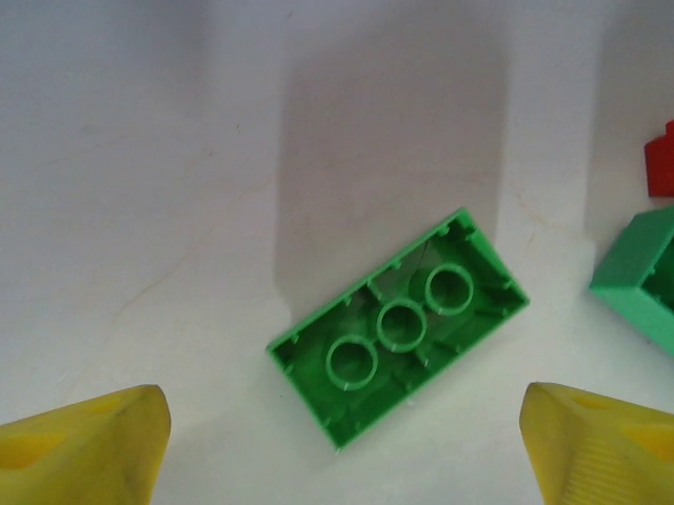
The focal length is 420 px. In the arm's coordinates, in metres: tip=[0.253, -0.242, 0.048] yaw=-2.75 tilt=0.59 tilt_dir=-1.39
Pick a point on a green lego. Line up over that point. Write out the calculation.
Green lego: pixel (401, 325)
Where the gripper would land: (336, 392)
Error right in the image ≈ 0.019 m
Error up in the image ≈ 0.017 m
Image right, in the arm's axes = (cos(yaw), sin(yaw)) = (cos(-2.75), sin(-2.75)) = (-0.924, -0.382)
Image up, in the arm's axes = (-sin(yaw), cos(yaw)) = (0.382, -0.924)
Move = error right × image right + error up × image up = 0.019 × (-0.924, -0.382) + 0.017 × (0.382, -0.924) = (-0.011, -0.023) m
Target = tip + move = (0.253, -0.242) + (-0.011, -0.023) = (0.242, -0.265) m
Distance to move = √((-0.011)² + (-0.023)²) = 0.025 m
Lined up before moving (within 0.02 m)? 0.025 ≥ 0.02, so no
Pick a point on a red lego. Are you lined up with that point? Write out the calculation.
Red lego: pixel (658, 152)
Where the gripper would land: (336, 392)
Error right in the image ≈ 0.111 m
Error up in the image ≈ 0.072 m
Image right, in the arm's axes = (cos(yaw), sin(yaw)) = (cos(-2.75), sin(-2.75)) = (-0.924, -0.382)
Image up, in the arm's axes = (-sin(yaw), cos(yaw)) = (0.382, -0.924)
Move = error right × image right + error up × image up = 0.111 × (-0.924, -0.382) + 0.072 × (0.382, -0.924) = (-0.075, -0.109) m
Target = tip + move = (0.253, -0.242) + (-0.075, -0.109) = (0.178, -0.351) m
Distance to move = √((-0.075)² + (-0.109)²) = 0.132 m
Lined up (within 0.02 m)? 0.132 ≥ 0.02, so no
